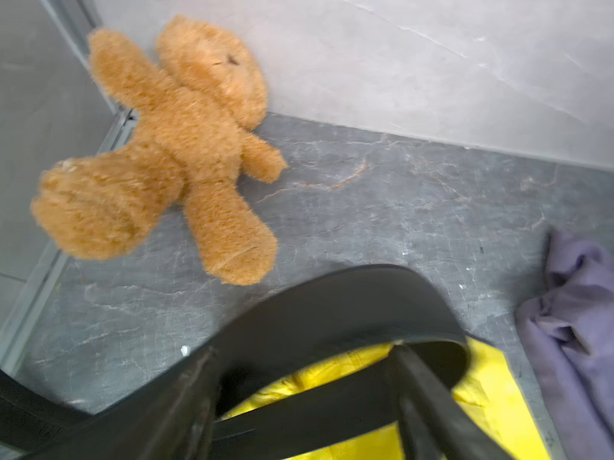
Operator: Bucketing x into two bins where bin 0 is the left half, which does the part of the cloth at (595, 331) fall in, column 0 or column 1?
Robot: column 1
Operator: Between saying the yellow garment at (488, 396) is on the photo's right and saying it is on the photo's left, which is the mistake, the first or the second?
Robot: the second
